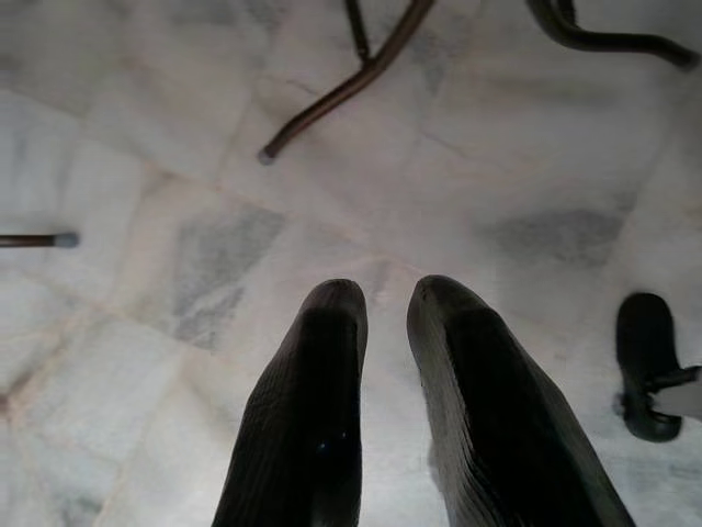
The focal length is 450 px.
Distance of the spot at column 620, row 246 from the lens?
63.2 cm

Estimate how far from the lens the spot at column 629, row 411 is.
59.9 cm

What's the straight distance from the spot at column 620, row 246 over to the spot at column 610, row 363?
16.7 cm

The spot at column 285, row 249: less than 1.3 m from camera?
Yes

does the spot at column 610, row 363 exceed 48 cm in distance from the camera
Yes

